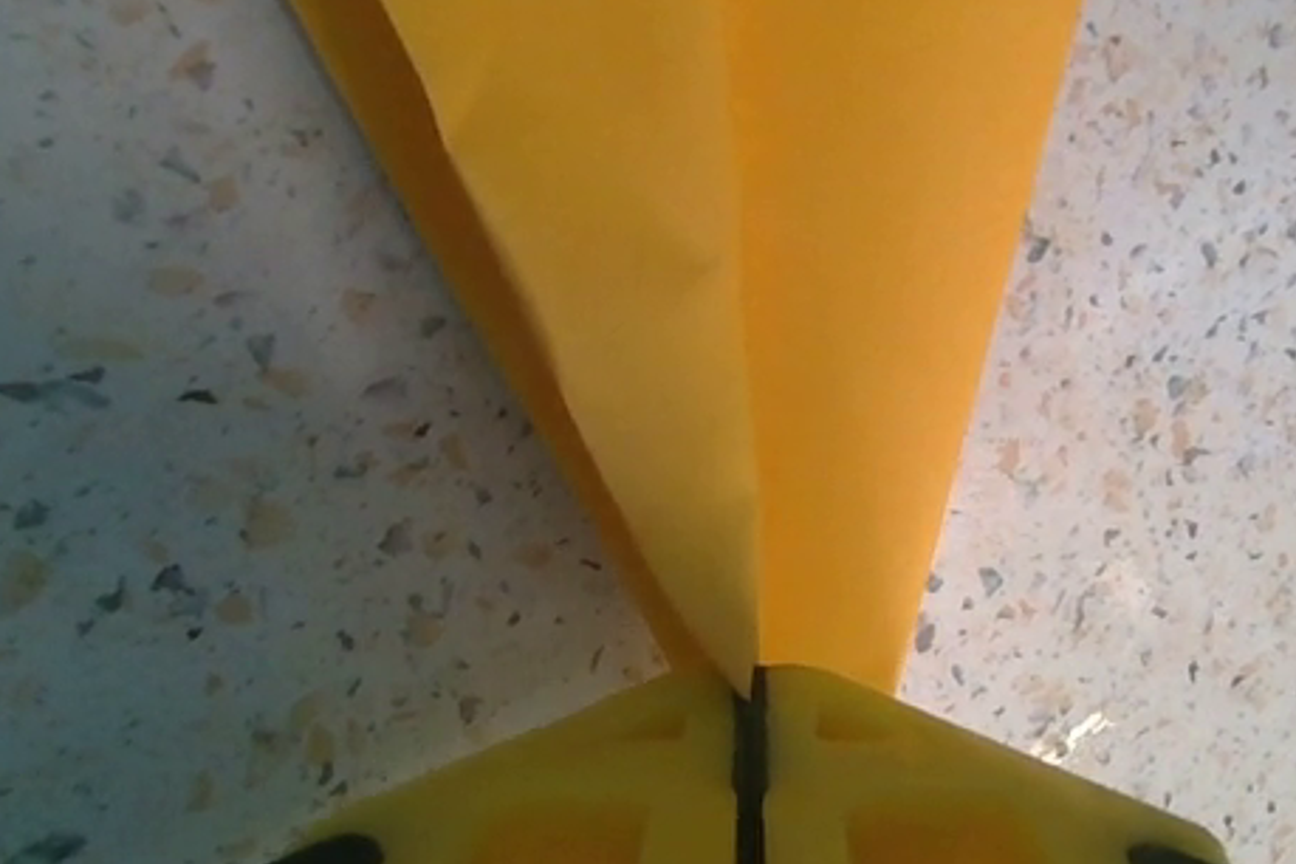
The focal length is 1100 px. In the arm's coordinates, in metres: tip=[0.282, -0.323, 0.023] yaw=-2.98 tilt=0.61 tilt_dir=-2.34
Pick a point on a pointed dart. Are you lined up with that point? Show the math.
Pointed dart: at (794, 69)
Going straight down, the gripper lands at: (688, 668)
Error right in the picture ~ 0.011 m
Error up in the picture ~ 0.056 m
Picture right, in the arm's axes = (cos(yaw), sin(yaw)) = (cos(-2.98), sin(-2.98)) = (-0.987, -0.161)
Picture up, in the arm's axes = (-sin(yaw), cos(yaw)) = (0.161, -0.987)
Move = error right * picture right + error up * picture up = 0.011 * (-0.987, -0.161) + 0.056 * (0.161, -0.987) = (-0.002, -0.057) m
Target = tip + move = (0.282, -0.323) + (-0.002, -0.057) = (0.280, -0.380) m
Distance to move = sqrt((-0.002)**2 + (-0.057)**2) = 0.057 m
Lined up (within 0.02 m)? 0.057 >= 0.02, so no
